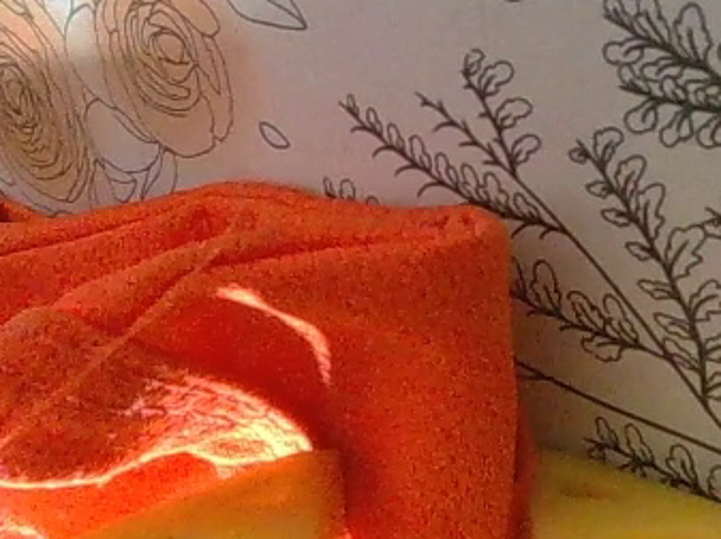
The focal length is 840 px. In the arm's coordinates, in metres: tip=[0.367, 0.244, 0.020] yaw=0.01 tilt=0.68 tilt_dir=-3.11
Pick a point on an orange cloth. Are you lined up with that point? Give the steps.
Orange cloth: at (13, 375)
Going straight down, the gripper lands at: (423, 488)
Error right in the picture ≈ -0.043 m
Error up in the picture ≈ 0.009 m
Picture right, in the arm's axes = (cos(yaw), sin(yaw)) = (cos(0.01), sin(0.01)) = (1.000, 0.010)
Picture up, in the arm's axes = (-sin(yaw), cos(yaw)) = (-0.010, 1.000)
Move = error right × picture right + error up × picture up = -0.043 × (1.000, 0.010) + 0.009 × (-0.010, 1.000) = (-0.043, 0.009) m
Goal = tip + move = (0.367, 0.244) + (-0.043, 0.009) = (0.324, 0.253) m
Length of the move = √((-0.043)² + 0.009²) = 0.044 m
Lined up (within 0.02 m)? 0.044 ≥ 0.02, so no
